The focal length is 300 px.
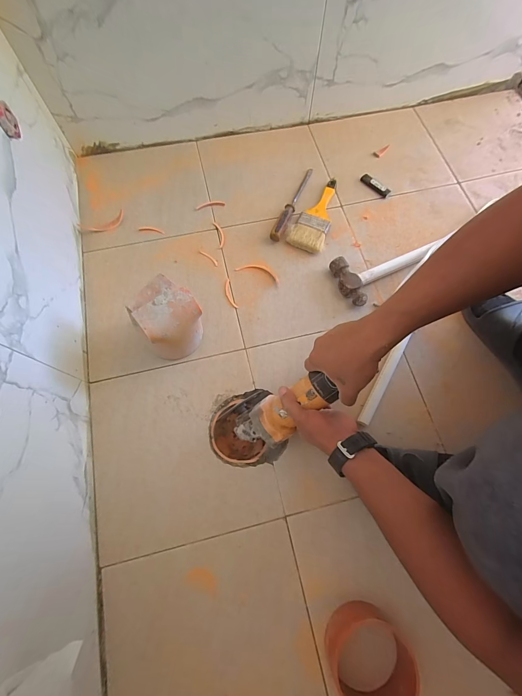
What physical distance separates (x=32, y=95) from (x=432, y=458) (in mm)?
969

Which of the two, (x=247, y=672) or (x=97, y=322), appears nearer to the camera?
(x=247, y=672)

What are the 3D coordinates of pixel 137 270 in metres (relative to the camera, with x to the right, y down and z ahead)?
(-0.261, -0.165, 0.641)

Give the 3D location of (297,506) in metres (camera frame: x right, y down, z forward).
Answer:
(0.059, 0.258, 0.493)

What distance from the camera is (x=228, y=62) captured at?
645 mm

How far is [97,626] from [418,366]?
0.66 m

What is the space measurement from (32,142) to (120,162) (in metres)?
0.23

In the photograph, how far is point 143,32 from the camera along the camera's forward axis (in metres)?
0.56

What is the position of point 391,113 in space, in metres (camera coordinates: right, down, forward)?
(0.354, -0.636, 0.820)

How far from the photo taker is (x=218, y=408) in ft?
1.80

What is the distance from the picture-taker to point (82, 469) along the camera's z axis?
0.47 meters

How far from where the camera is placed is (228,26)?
593 mm

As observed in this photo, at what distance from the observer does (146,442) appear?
524mm

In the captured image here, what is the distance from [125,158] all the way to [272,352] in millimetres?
616

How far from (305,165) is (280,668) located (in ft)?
3.17

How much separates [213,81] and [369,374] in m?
0.72

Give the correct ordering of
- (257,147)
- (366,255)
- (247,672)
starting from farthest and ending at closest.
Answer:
(257,147), (366,255), (247,672)

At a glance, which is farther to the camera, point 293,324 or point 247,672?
point 293,324

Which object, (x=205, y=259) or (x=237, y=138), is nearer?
(x=205, y=259)

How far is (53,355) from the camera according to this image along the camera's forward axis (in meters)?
0.47

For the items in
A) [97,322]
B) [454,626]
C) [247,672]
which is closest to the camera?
[454,626]

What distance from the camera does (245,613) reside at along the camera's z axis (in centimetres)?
43.7

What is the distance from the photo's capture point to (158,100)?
669 mm
